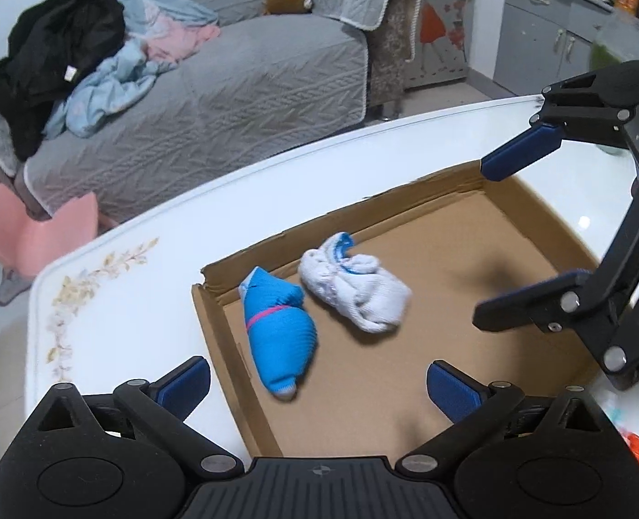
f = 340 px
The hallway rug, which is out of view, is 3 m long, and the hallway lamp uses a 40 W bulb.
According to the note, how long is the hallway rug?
3 m

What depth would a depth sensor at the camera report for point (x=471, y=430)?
69 mm

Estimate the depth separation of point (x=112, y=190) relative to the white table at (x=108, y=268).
516 mm

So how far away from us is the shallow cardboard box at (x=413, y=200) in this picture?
305 mm

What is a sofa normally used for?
Sitting or lounging

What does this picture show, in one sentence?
Black gripper jaws with blue pads are around a shallow cardboard box holding two bundled pieces of fabric, one blue and one whitish, on a white table with a sofa behind it.

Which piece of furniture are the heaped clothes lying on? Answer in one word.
Sofa

